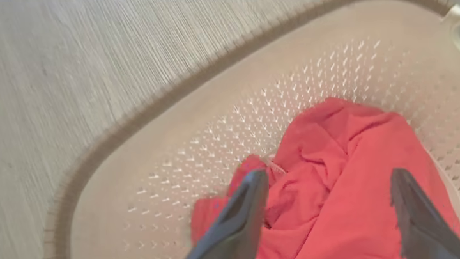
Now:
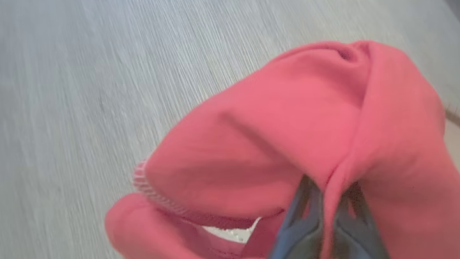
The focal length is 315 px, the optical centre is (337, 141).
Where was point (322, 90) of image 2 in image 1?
moved
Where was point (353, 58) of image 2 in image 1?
moved
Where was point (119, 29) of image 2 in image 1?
out of view
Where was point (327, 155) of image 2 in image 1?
moved
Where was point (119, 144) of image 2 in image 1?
[69, 109]
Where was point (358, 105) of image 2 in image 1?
moved
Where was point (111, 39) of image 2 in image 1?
out of view
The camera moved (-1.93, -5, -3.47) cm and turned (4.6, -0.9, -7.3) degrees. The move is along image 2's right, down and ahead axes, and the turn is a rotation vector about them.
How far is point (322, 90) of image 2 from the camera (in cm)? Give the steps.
In image 1: it moved, so can't triangulate
Depth ~ 10.3 cm
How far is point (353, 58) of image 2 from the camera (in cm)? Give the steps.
In image 1: it moved, so can't triangulate
Depth ~ 11.1 cm
